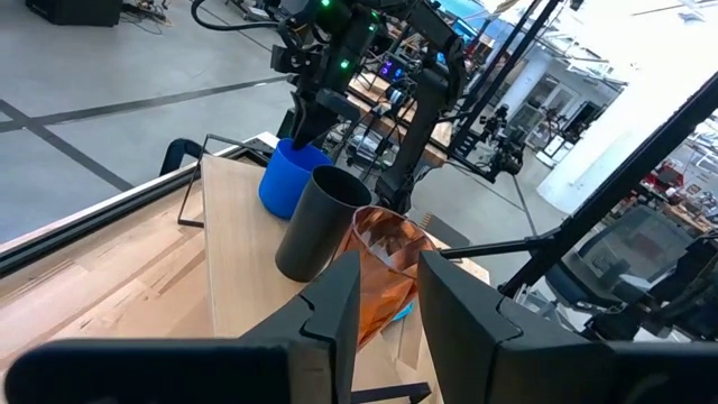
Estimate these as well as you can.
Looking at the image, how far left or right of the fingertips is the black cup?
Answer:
6.0 cm to the left or so.
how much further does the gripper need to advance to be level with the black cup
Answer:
It's 27.2 cm.
